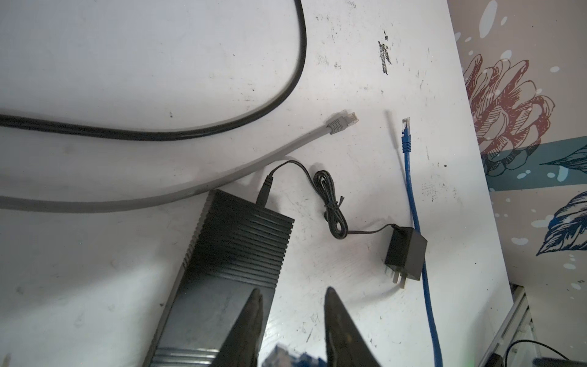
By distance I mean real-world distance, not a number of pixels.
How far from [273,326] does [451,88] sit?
0.510 m

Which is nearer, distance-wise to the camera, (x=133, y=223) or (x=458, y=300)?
(x=133, y=223)

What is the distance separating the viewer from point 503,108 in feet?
1.524

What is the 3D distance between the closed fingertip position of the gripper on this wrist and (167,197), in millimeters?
111

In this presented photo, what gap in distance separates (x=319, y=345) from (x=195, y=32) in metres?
0.283

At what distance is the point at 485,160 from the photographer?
504 millimetres

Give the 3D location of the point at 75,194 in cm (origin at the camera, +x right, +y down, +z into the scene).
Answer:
(-13.0, 0.9, 12.4)

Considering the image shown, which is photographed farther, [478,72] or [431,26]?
[478,72]

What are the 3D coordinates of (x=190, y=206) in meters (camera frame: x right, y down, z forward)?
(-0.076, 0.020, 0.155)

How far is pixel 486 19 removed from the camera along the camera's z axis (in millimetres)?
465

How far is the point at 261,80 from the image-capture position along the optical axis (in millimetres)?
199

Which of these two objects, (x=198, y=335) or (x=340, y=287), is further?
(x=340, y=287)

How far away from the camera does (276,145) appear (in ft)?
0.649

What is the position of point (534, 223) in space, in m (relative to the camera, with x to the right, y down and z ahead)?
(0.535, 0.092, 0.454)

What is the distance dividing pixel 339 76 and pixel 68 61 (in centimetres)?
24.2

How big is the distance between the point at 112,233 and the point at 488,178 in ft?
2.320

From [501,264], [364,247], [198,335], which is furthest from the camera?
[501,264]

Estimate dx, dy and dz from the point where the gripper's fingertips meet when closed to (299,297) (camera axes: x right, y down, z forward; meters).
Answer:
(0.007, 0.051, 0.096)

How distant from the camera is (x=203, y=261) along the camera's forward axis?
0.431ft

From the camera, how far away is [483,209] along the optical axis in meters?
0.426

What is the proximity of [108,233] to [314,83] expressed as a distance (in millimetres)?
218

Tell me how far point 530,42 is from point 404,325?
0.573 metres

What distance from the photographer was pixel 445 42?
1.418 ft

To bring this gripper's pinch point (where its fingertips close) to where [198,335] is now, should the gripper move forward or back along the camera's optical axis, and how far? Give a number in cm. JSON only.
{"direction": "forward", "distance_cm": 3.1}

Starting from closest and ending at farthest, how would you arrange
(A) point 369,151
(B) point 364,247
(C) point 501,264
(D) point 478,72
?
(B) point 364,247
(A) point 369,151
(C) point 501,264
(D) point 478,72

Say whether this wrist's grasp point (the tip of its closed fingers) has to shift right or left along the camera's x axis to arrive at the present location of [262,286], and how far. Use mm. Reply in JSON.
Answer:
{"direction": "left", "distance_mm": 21}

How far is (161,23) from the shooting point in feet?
0.525
